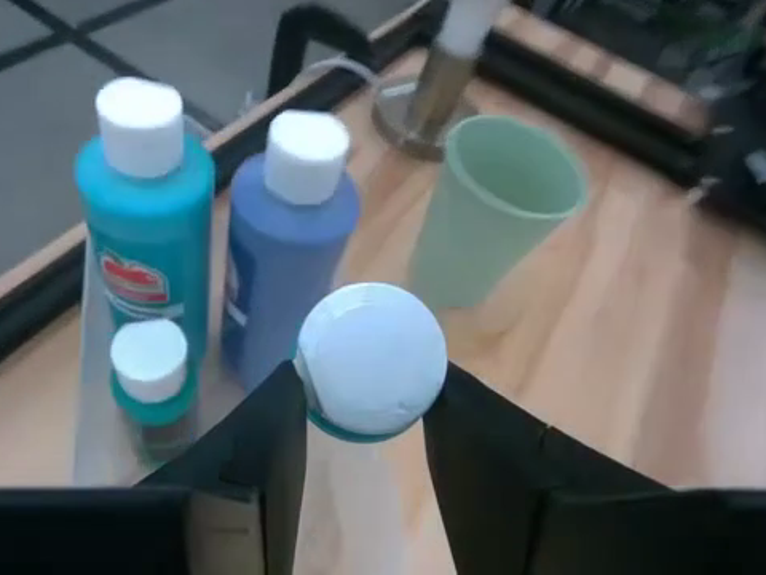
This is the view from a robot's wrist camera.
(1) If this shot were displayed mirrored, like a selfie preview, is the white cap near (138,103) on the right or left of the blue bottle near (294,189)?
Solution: right
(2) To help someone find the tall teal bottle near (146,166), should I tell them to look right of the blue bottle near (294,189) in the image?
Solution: no
